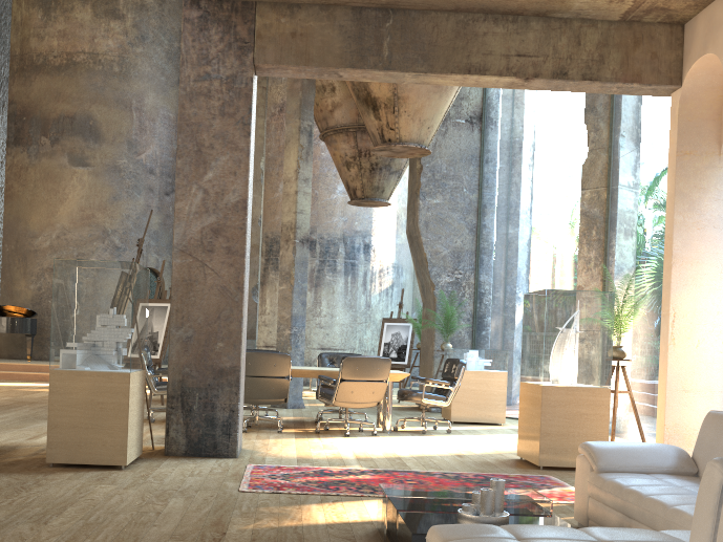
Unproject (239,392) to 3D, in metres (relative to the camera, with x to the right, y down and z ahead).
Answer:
(-1.03, 1.03, 7.67)

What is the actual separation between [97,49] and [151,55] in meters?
1.27

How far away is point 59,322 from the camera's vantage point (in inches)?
1630

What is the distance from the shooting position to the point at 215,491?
19.4ft

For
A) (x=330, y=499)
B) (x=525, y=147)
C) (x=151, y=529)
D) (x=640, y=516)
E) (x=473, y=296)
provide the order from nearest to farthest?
(x=640, y=516) → (x=151, y=529) → (x=330, y=499) → (x=473, y=296) → (x=525, y=147)

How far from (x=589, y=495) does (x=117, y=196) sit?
58.3 ft

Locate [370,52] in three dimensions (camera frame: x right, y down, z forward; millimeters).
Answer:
(73, -1829, 7973)

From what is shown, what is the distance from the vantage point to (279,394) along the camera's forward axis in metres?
9.89

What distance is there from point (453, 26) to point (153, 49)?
50.2ft

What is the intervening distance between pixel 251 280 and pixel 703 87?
818cm

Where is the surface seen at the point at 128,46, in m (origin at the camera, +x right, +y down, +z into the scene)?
(-5.38, -5.16, 21.54)

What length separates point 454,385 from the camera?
422 inches

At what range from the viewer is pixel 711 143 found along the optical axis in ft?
26.9

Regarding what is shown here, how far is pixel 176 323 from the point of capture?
767cm

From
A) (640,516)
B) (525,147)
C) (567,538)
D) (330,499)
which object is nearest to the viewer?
(567,538)

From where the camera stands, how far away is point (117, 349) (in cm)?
2764

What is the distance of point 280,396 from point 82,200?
499 inches

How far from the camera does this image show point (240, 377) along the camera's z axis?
7.69 meters

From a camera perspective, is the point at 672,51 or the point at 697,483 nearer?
the point at 697,483

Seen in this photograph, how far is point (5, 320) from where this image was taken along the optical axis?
1919 cm

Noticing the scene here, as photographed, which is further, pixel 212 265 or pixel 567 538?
pixel 212 265

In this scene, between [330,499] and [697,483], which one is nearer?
[697,483]

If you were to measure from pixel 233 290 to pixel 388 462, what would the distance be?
1976 millimetres
